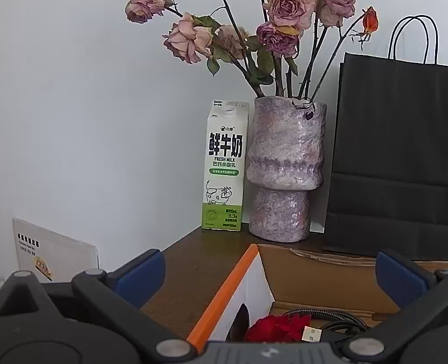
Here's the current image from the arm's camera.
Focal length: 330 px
The milk carton located at (225, 167) — depth? I need it in millimetres.
Answer: Roughly 578 mm.
The surface at (204, 7) vs the open cardboard box located at (318, 284): is the first one farther from the camera?
Answer: Yep.
Estimate the distance between the camera and the surface at (311, 290). I need it in millimetres.
Answer: Roughly 323 mm.
What's the z-distance of the surface at (100, 184) from the camera? I need it in millimetres.
Answer: Roughly 804 mm.
camera to the surface at (121, 333) distance pls
I need it in millimetres.
Answer: Roughly 69 mm.
Which lies at the greater depth: the surface at (268, 181) or the surface at (182, 157)?
Answer: The surface at (182, 157).
If I'm looking through this camera, how far away is the surface at (267, 192)? I need it in millimetres.
Answer: Roughly 549 mm.
